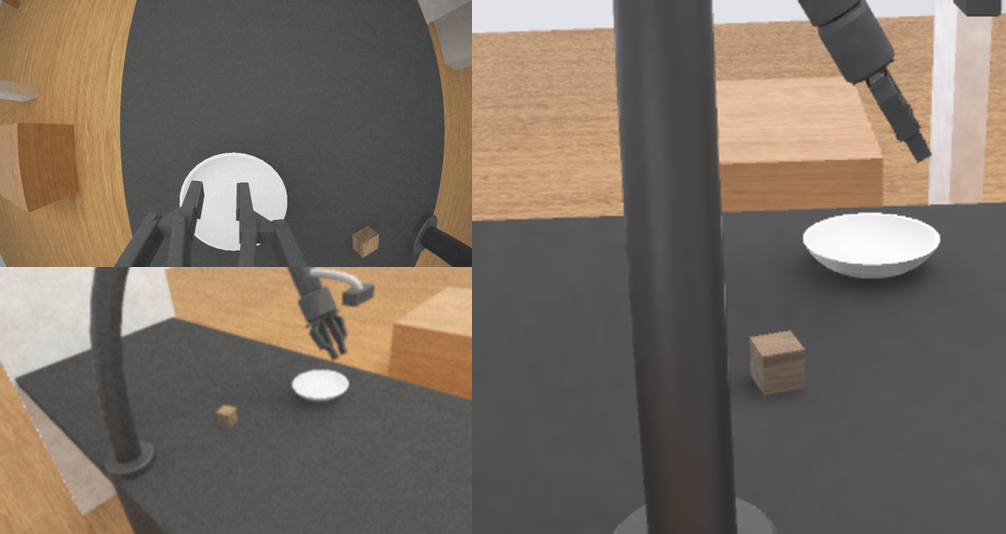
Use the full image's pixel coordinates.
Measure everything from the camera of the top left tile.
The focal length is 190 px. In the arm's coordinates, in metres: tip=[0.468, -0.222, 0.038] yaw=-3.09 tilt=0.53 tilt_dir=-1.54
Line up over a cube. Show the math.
Cube: pixel (365, 241)
Going straight down, the gripper lands at: (225, 164)
Gap right in the picture ≈ 0.193 m
Gap up in the picture ≈ -0.112 m
Picture right, in the arm's axes = (cos(yaw), sin(yaw)) = (cos(-3.09), sin(-3.09)) = (-0.999, -0.052)
Picture up, in the arm's axes = (-sin(yaw), cos(yaw)) = (0.052, -0.999)
Move = gap right · picture right + gap up · picture up = 0.193 · (-0.999, -0.052) + (-0.112) · (0.052, -0.999) = (-0.199, 0.102) m
New position = tip + move = (0.468, -0.222) + (-0.199, 0.102) = (0.269, -0.120) m
Distance to move = √((-0.199)² + 0.102²) = 0.224 m
Lined up before moving (within 0.02 m)? 0.224 ≥ 0.02, so no
